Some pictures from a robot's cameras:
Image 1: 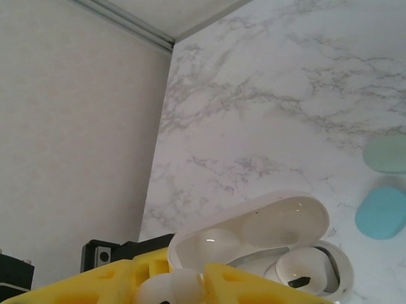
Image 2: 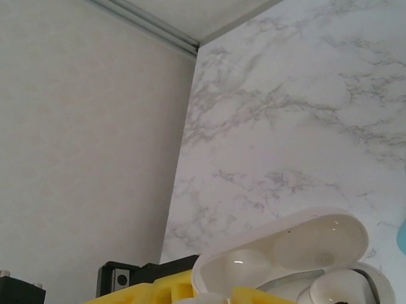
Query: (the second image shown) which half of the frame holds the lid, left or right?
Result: Right
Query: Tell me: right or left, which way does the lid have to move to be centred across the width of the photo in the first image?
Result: Left
